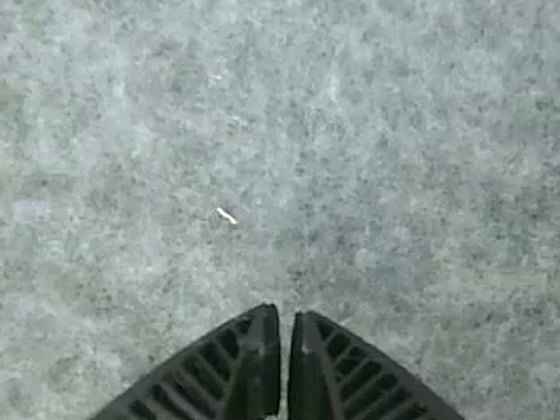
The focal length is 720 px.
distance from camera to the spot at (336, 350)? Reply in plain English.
It's roughly 0.124 metres from the lens.

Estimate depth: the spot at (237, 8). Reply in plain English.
Looks like 0.149 metres.

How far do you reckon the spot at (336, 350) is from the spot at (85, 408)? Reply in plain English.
Somewhere around 0.055 metres.

